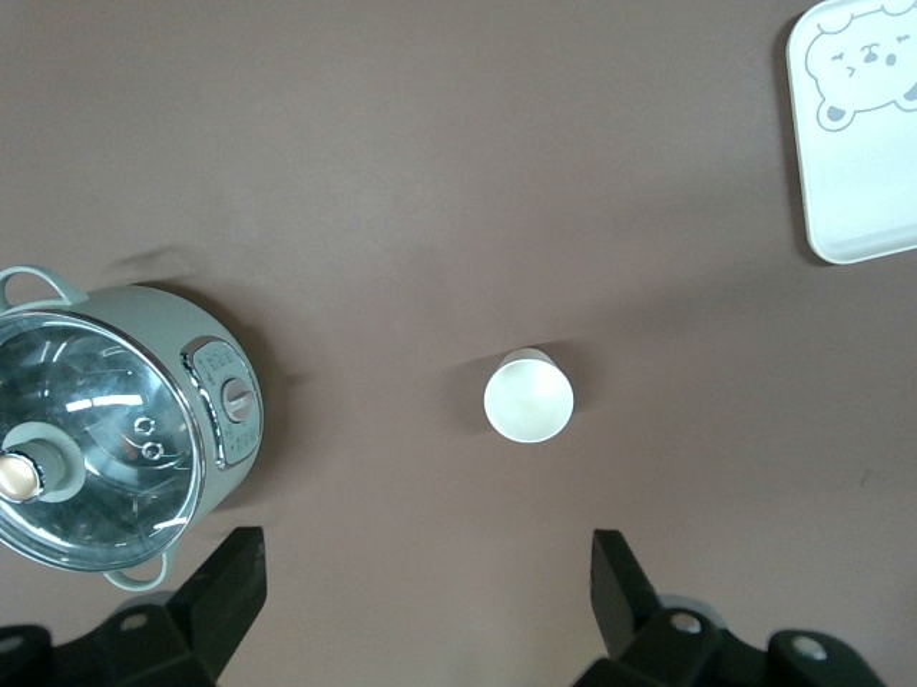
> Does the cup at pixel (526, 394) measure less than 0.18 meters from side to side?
Yes
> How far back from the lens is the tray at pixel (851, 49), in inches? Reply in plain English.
In this image, the depth of the tray at pixel (851, 49) is roughly 18.4 inches.
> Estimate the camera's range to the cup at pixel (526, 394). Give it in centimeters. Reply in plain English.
The distance between the lens and the cup at pixel (526, 394) is 48.1 centimeters.
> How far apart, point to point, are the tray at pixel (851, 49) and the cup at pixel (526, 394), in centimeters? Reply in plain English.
The direct distance between the tray at pixel (851, 49) and the cup at pixel (526, 394) works out to 40.3 centimeters.
